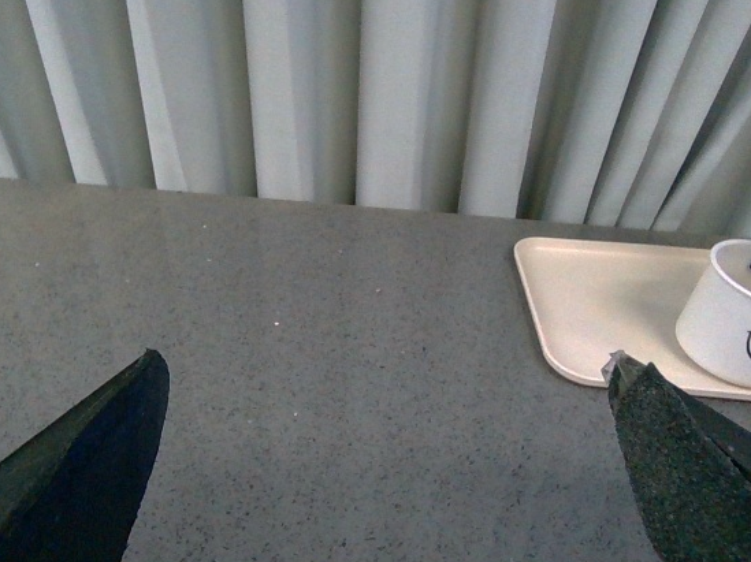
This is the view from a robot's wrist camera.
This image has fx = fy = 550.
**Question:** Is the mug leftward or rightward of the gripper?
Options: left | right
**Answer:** right

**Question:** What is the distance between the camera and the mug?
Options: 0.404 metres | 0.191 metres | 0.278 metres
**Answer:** 0.404 metres

